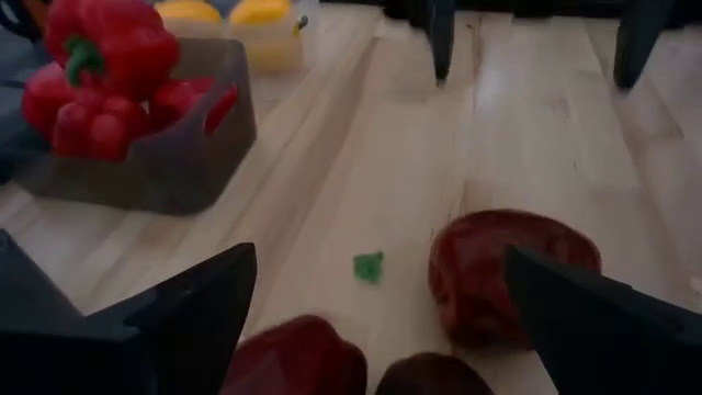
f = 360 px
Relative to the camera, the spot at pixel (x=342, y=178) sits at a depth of 300 mm.
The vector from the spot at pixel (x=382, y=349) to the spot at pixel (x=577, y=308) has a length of 143 mm.
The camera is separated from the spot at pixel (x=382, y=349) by 202 mm.
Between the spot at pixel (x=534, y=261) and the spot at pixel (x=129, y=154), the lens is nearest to the spot at pixel (x=534, y=261).
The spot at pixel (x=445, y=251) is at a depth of 180 mm.
